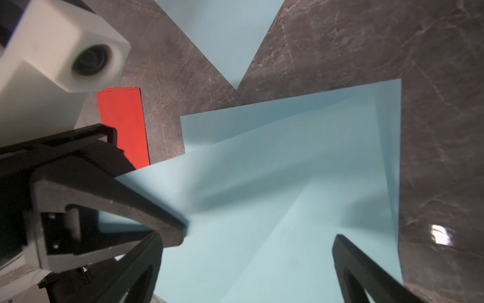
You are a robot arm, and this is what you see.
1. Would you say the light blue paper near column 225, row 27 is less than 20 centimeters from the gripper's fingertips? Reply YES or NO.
YES.
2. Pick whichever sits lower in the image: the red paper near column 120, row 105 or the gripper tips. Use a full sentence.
The gripper tips are lower in the image.
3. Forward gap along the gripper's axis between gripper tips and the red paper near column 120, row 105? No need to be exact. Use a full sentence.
Along the gripper's pointing direction, the red paper near column 120, row 105 lies ahead of the fingertips by 23 centimeters.
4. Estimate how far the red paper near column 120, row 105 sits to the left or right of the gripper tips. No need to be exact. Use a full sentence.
To line the gripper up with the red paper near column 120, row 105, it needs to move 22 centimeters left.
